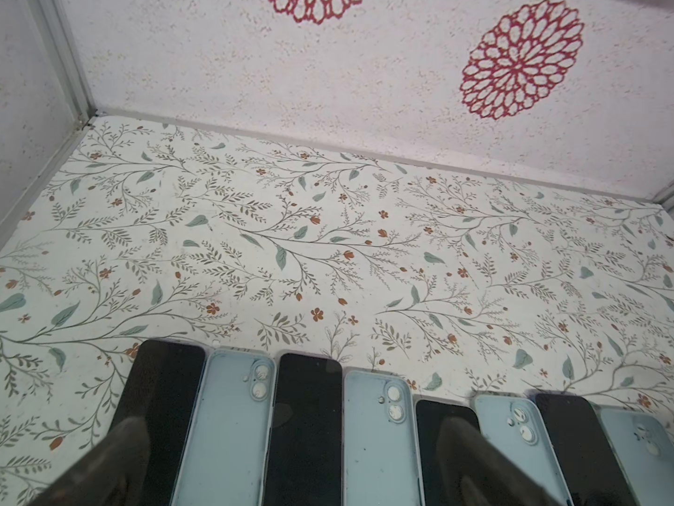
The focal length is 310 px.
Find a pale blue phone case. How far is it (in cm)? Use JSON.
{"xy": [383, 502], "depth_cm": 28.9}
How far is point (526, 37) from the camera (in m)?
0.487
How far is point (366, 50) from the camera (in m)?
0.508
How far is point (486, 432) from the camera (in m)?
0.339
